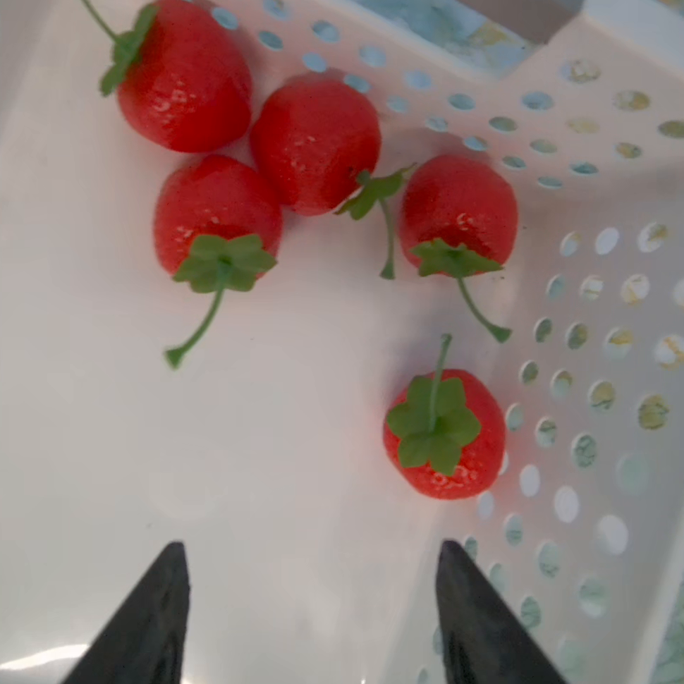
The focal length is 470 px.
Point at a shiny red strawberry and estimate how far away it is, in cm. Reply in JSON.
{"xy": [317, 127], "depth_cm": 14.0}
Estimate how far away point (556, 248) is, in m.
0.166
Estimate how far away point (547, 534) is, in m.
0.136
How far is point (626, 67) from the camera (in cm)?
10.7
